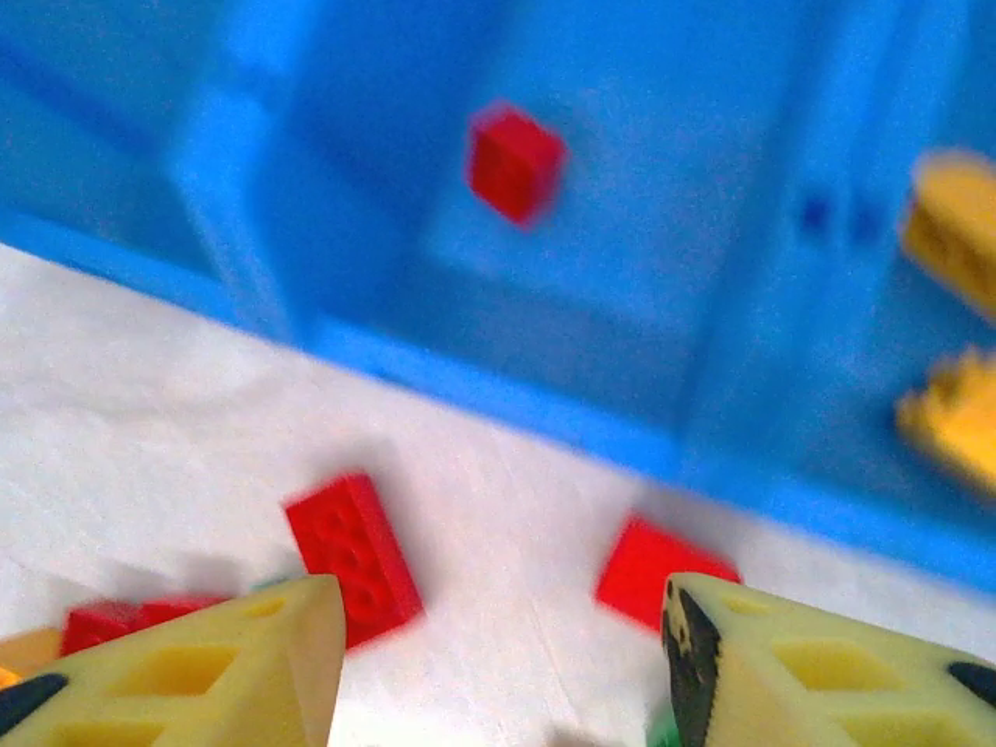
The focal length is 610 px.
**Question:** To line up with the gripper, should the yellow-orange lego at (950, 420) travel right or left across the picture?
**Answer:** Left.

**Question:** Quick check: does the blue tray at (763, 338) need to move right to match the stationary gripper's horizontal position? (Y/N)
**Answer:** N.

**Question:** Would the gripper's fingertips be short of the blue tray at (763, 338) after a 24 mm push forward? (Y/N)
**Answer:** Y.

